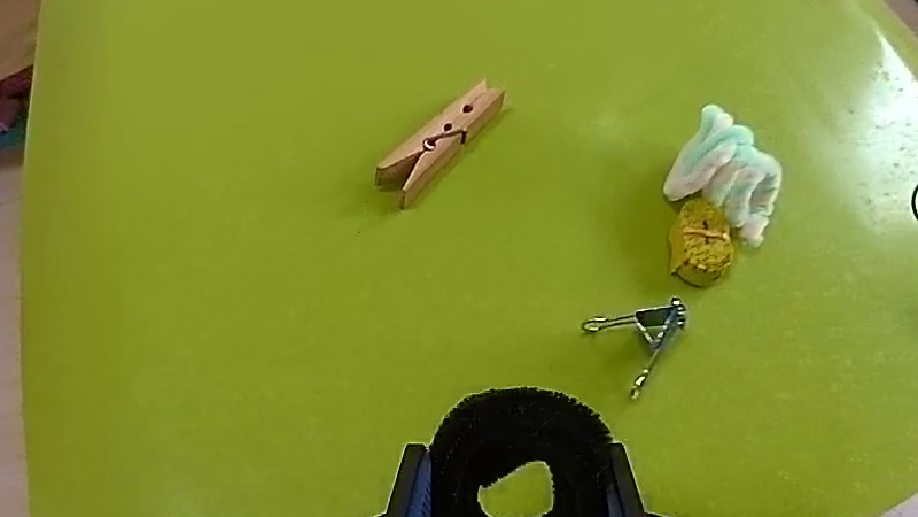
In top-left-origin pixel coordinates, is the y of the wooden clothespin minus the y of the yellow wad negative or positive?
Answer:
negative
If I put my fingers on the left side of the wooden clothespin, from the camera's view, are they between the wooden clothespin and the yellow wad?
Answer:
no
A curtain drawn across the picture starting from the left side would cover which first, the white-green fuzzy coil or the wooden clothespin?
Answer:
the wooden clothespin
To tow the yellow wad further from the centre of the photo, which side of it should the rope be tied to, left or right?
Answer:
right
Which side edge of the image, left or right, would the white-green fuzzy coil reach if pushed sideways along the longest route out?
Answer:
left
